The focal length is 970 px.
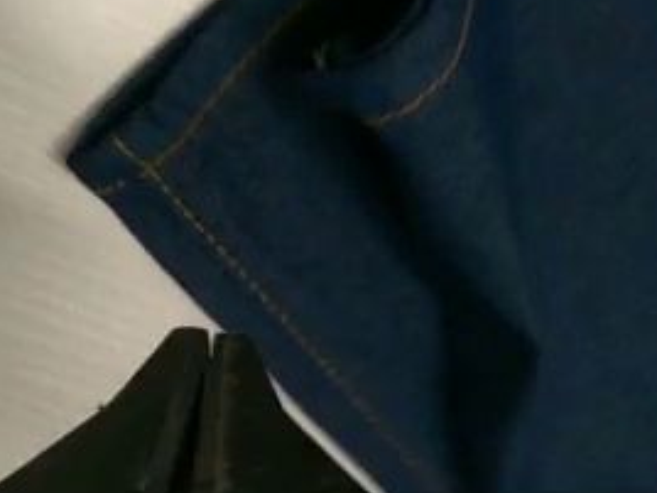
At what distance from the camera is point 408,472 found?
0.30 meters

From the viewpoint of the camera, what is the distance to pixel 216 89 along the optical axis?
0.23 meters

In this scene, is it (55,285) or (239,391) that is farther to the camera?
(55,285)

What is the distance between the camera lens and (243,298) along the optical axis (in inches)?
10.16

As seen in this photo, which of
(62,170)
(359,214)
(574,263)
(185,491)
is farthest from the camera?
(574,263)

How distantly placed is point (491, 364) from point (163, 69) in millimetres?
128

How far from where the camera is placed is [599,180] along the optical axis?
0.29 meters

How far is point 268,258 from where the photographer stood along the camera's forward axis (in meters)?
0.26

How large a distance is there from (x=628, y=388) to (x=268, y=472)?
255 millimetres

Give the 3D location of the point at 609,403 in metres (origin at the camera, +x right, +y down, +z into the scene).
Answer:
(0.090, 0.051, 0.320)

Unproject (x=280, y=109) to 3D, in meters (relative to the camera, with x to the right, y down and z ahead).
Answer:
(-0.012, -0.034, 0.242)

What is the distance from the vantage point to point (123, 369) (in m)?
0.26

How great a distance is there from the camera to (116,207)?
237 millimetres

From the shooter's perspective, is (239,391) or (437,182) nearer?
(239,391)

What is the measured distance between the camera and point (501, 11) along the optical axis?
0.25 m

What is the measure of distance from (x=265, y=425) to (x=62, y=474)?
24mm

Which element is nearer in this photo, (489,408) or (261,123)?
(261,123)

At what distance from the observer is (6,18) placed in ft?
0.69

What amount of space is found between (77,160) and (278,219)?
2.17 inches

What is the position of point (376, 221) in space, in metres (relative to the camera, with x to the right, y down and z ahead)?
(0.013, -0.007, 0.264)

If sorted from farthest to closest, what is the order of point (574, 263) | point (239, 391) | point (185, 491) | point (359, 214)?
1. point (574, 263)
2. point (359, 214)
3. point (239, 391)
4. point (185, 491)

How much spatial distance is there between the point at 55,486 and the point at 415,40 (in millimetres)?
154

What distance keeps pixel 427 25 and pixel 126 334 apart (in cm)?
11.0
